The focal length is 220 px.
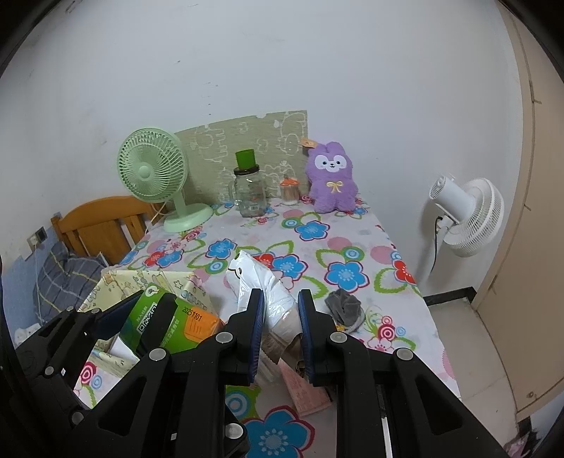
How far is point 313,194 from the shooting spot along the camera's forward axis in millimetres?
596

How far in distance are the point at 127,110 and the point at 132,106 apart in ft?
0.10

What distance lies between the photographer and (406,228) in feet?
2.52

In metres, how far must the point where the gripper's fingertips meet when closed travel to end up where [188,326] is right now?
0.06

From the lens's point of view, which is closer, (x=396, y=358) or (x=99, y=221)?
(x=396, y=358)

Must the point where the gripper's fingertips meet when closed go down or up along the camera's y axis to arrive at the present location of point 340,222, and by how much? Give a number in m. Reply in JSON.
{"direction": "up", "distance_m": 0.085}

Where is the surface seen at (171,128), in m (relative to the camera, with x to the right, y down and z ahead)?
(-0.372, -0.389, 0.606)

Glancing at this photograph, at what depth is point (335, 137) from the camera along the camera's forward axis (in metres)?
0.61

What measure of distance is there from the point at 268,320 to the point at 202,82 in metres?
0.73

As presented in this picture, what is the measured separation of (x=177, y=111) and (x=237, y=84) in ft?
0.73

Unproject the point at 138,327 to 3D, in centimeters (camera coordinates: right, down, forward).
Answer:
(-9.3, 5.7, 11.2)

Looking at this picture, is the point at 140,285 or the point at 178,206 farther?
the point at 178,206

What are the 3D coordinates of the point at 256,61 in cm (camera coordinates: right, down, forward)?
(-7.2, -54.7, 48.6)

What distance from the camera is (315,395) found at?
0.650ft

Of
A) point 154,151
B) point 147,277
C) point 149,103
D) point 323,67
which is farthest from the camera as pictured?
point 149,103

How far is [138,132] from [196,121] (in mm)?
235

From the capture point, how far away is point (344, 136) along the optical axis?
1.998ft

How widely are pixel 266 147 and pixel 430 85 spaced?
25.06 inches

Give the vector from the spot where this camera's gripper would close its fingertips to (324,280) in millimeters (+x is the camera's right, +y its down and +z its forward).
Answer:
(77, 33, 243)

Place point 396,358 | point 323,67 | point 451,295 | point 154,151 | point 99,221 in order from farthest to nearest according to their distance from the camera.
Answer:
1. point 451,295
2. point 99,221
3. point 323,67
4. point 154,151
5. point 396,358

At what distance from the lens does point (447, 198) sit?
0.51m

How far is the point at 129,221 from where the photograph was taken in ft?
2.54

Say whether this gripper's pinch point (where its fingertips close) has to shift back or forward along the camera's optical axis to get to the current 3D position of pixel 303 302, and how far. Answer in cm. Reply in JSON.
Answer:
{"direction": "back", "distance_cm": 2.2}

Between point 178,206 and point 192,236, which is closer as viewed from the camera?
point 192,236

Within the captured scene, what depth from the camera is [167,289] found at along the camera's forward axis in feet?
0.95

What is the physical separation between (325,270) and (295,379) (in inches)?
8.72

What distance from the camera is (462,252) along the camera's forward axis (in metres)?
0.52
